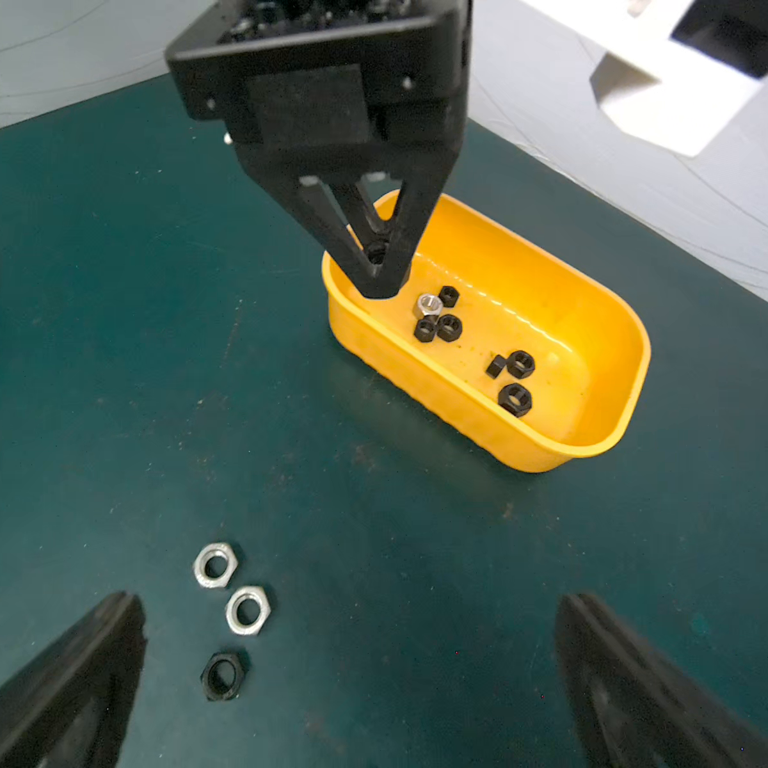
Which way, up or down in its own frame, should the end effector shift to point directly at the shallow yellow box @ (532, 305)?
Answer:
Move the gripper down.
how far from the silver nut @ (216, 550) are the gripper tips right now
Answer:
About 20.4 centimeters from the silver nut @ (216, 550).
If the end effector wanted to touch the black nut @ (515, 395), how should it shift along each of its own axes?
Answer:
The gripper should go 14.5 centimeters right, 9.2 centimeters down and 26.3 centimeters forward.
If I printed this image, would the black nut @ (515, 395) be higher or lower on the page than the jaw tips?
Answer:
In the image, the black nut @ (515, 395) appears higher than the jaw tips.
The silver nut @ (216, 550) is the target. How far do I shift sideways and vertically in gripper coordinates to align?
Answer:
It's 8.2 centimeters left and 12.8 centimeters down.
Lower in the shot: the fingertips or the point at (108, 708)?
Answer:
The point at (108, 708) is lower in the shot.
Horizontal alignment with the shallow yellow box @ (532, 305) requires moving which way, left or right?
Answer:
Right, I think.
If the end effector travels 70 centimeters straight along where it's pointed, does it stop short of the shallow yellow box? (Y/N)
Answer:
N
